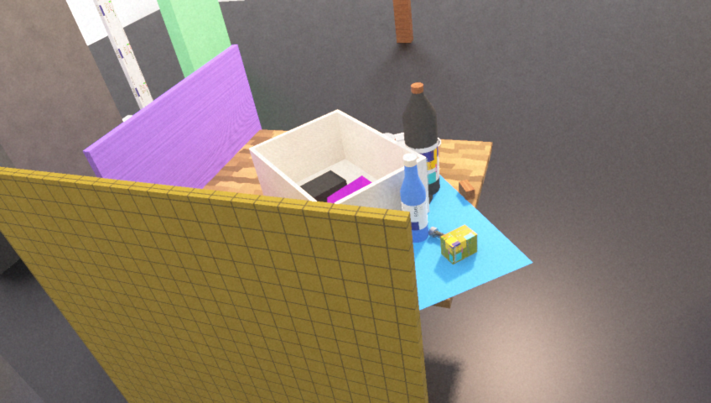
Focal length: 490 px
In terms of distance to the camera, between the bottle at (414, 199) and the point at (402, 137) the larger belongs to the point at (402, 137).
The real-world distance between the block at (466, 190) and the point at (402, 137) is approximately 0.4 metres.
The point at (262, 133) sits 1.8 metres from the camera.
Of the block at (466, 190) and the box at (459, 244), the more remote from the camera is the block.
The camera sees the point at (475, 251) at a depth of 1.2 metres.
